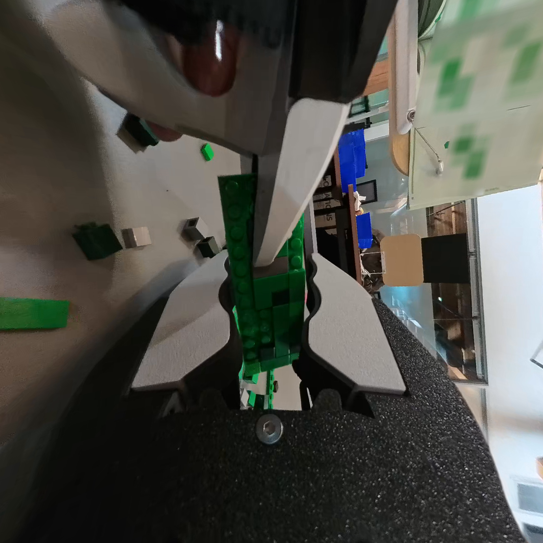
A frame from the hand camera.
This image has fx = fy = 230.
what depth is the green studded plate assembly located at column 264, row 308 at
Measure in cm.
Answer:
10.2 centimetres
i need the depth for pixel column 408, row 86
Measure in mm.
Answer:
266 millimetres
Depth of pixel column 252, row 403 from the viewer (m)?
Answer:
0.167 metres
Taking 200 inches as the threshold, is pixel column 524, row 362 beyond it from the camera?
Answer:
No
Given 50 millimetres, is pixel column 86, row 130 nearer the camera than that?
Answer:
No
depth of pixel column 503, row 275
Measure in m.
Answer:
3.040 metres
